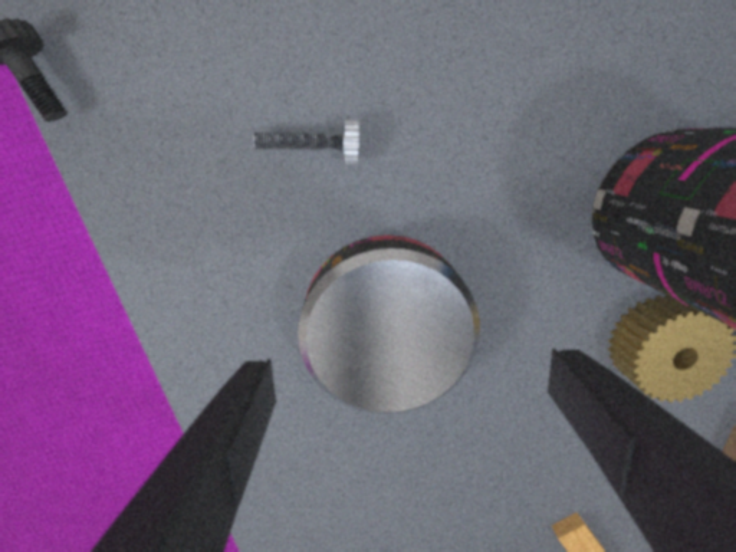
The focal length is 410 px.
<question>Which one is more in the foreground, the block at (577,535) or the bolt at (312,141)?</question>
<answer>the bolt</answer>
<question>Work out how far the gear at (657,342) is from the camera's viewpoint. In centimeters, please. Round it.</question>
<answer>21 centimeters</answer>
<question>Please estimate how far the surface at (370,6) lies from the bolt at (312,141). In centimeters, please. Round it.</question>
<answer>6 centimeters</answer>
